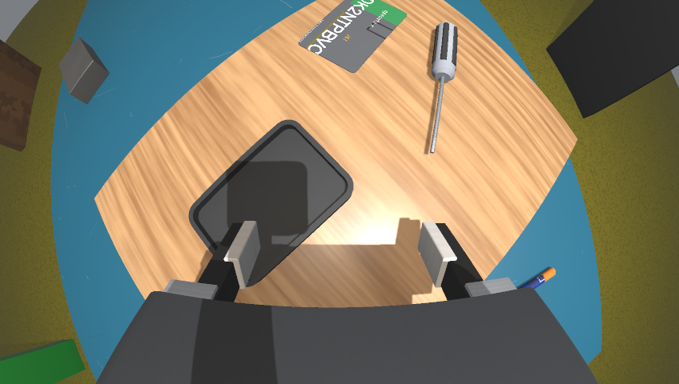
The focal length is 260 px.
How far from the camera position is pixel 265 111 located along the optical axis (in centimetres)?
17.4

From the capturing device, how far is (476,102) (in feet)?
0.580

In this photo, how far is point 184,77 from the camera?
181 millimetres

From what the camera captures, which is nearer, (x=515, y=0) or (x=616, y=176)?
(x=616, y=176)

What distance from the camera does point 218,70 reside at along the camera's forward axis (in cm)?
18.0

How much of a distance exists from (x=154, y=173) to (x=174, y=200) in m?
0.030

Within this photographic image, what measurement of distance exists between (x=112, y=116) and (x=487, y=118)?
0.326 meters

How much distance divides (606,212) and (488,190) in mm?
1355

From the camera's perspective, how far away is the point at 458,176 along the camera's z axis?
0.168 meters

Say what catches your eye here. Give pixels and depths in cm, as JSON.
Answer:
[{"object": "block", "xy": [82, 71], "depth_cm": 15.4}, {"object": "card", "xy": [352, 32], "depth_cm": 18.5}, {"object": "screwdriver", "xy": [443, 65], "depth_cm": 16.2}, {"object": "tray", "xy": [274, 195], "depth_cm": 16.2}]

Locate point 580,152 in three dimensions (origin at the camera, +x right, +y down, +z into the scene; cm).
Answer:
(111.6, -18.3, 85.4)

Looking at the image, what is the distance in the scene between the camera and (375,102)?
176 millimetres

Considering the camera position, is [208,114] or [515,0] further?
[515,0]

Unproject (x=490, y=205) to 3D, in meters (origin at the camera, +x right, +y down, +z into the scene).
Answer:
(0.106, 0.009, 0.165)

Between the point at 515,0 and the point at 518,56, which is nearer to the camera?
the point at 518,56

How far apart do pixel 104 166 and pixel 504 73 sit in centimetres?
36.1

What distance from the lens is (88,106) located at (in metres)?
0.180

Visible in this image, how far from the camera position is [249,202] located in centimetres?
16.2
